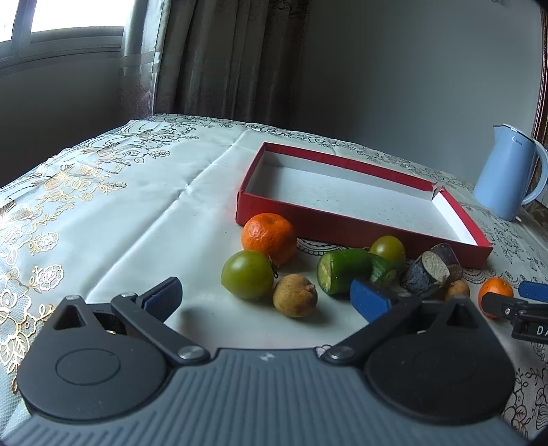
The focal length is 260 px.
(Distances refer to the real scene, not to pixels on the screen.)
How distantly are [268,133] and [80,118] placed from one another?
599mm

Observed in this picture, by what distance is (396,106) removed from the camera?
101.5 cm

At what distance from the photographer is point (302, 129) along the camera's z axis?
1319 mm

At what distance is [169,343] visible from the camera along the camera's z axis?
0.065 meters

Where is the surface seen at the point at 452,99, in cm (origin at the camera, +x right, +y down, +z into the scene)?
(84.1, -53.4, 83.8)

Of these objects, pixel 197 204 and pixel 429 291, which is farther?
pixel 197 204

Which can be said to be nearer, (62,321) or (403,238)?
(62,321)

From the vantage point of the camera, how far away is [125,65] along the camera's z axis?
60.1cm

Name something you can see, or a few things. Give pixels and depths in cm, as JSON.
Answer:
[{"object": "green tomato", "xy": [247, 273], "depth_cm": 15.7}, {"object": "brown longan", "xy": [295, 299], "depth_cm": 14.9}]

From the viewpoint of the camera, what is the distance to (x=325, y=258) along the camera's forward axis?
0.181m

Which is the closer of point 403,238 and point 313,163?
point 403,238

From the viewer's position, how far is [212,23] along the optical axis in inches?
25.22

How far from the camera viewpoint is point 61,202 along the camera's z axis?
218mm

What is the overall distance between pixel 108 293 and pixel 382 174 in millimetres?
401

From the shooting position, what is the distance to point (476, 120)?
2.605 ft

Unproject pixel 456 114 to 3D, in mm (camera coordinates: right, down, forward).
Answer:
(857, -466, 851)

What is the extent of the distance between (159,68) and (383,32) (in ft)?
3.412

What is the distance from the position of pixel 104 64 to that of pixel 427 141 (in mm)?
1334
